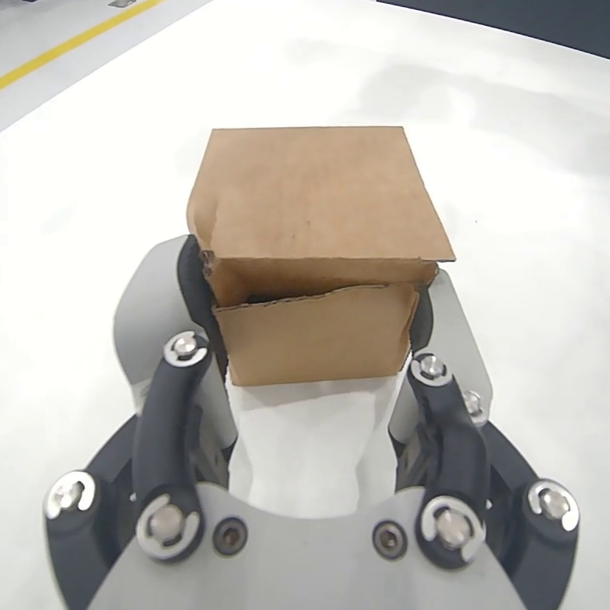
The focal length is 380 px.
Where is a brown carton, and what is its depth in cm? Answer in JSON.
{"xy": [319, 232], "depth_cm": 11.4}
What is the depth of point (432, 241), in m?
0.11
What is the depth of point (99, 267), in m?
0.22
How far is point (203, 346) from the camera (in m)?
0.09
